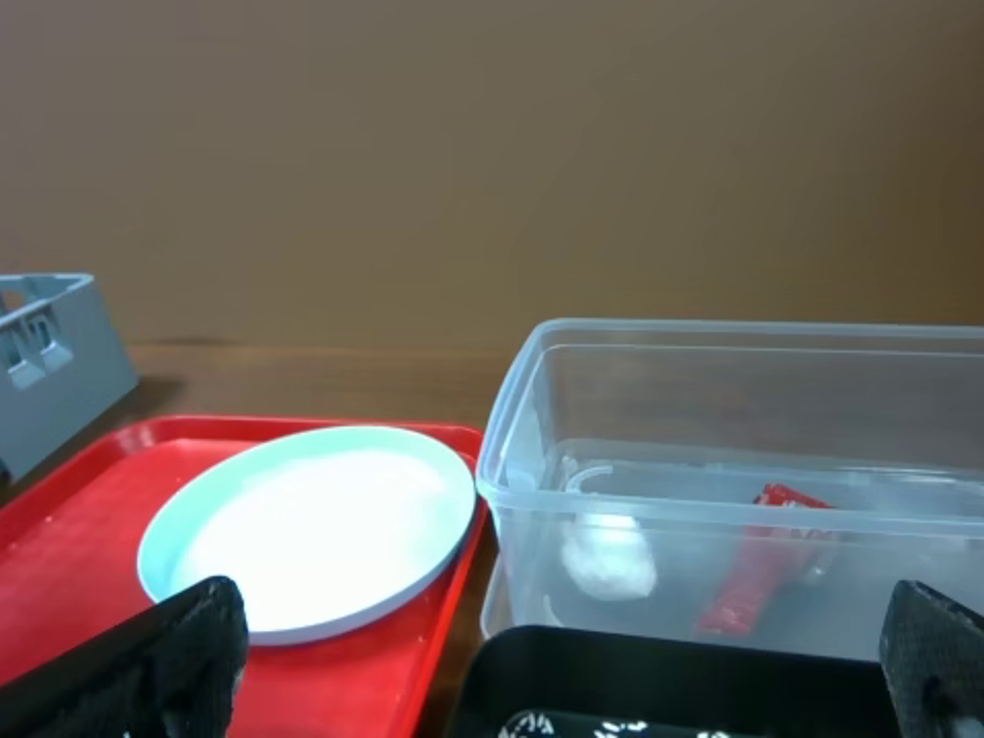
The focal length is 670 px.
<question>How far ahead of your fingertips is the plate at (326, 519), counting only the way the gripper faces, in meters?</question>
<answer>0.253 m</answer>
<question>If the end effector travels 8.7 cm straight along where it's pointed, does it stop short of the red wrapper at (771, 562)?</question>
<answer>Yes</answer>
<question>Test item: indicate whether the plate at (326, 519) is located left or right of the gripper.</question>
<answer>Left</answer>
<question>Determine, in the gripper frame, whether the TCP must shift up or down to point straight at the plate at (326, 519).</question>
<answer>Down</answer>
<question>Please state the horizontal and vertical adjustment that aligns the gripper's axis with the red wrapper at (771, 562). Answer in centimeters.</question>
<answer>Right 8.1 cm, down 10.8 cm</answer>
